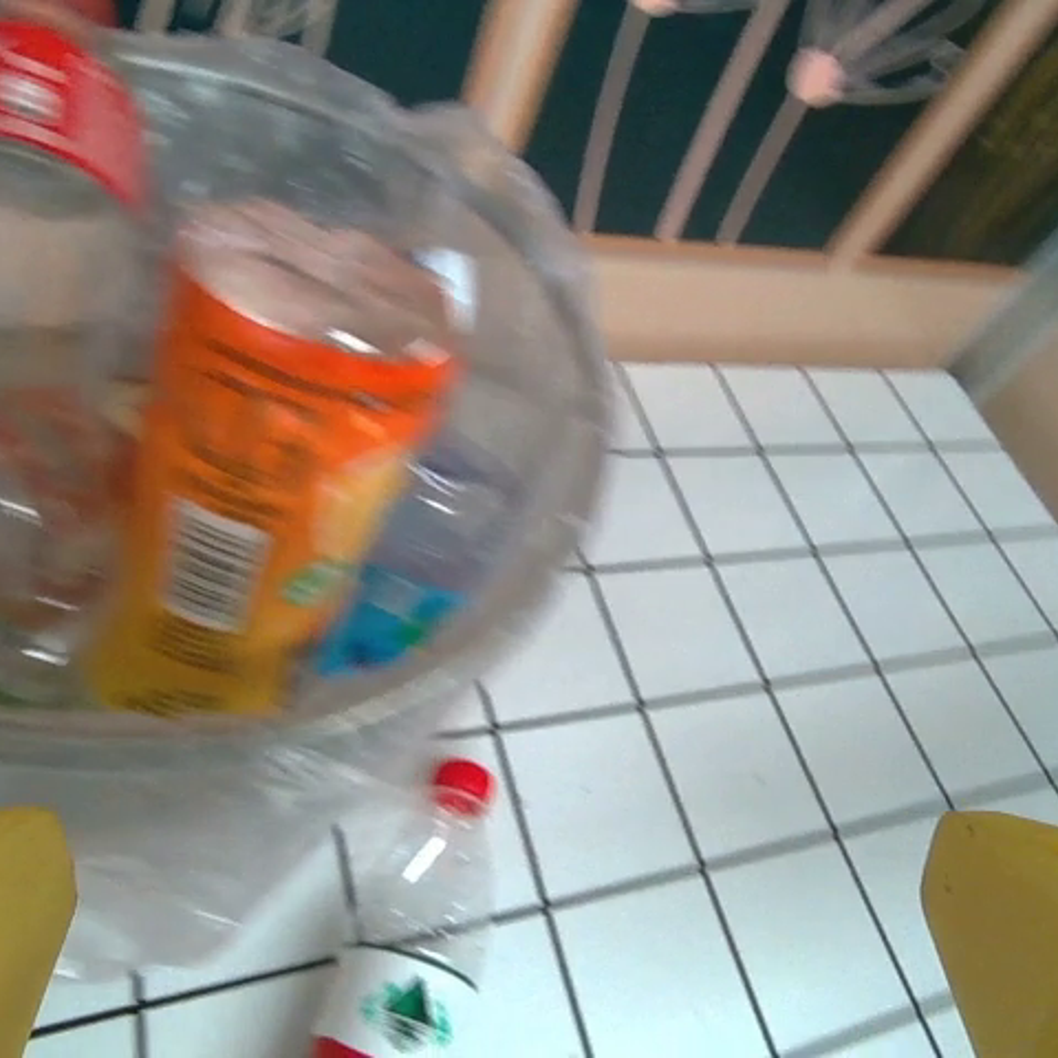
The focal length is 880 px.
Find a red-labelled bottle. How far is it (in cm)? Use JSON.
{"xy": [404, 997], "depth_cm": 35.3}
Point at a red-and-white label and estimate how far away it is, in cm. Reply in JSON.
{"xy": [1, 78], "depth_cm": 21.0}
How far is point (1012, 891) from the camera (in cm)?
8.0
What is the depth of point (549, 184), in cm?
57.9
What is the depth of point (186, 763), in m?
0.165
